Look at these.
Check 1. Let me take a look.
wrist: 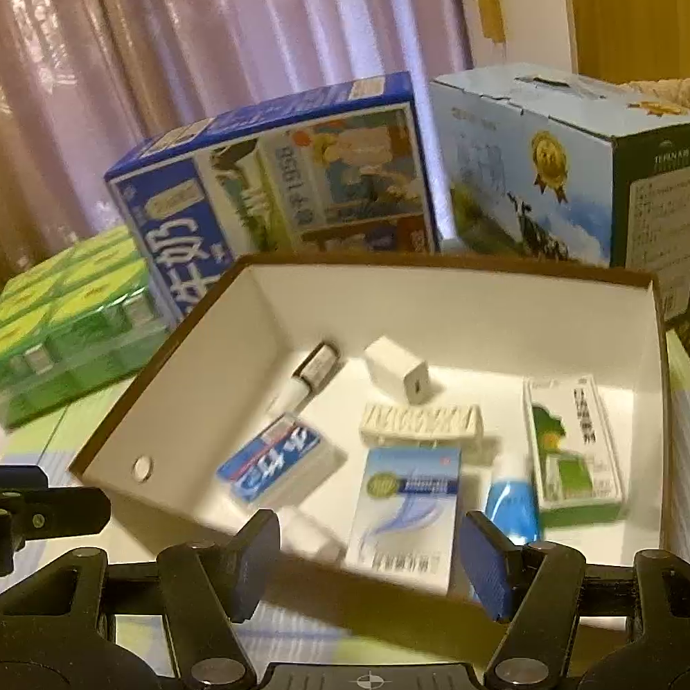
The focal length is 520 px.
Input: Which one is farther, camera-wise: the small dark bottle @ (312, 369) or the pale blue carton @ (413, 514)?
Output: The small dark bottle
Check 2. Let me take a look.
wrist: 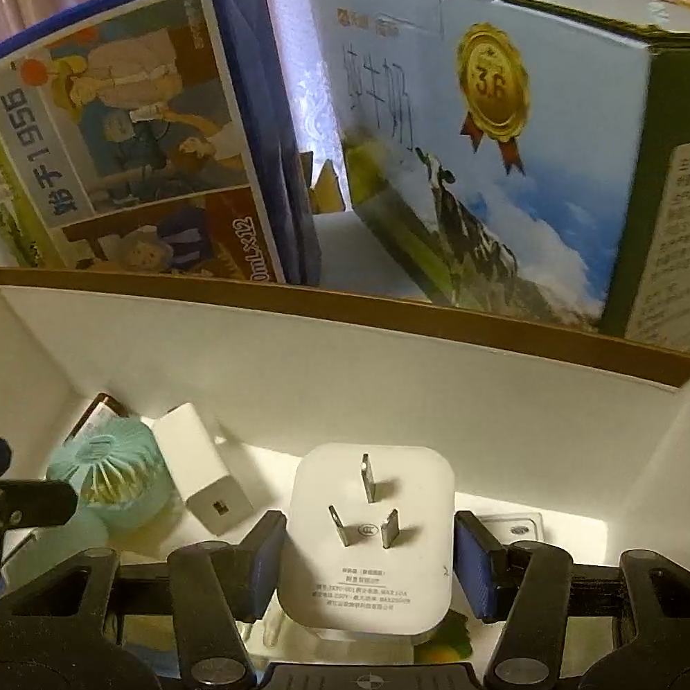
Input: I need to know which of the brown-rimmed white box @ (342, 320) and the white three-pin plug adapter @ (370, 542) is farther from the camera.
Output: The brown-rimmed white box
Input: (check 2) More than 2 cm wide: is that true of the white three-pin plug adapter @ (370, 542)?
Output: Yes
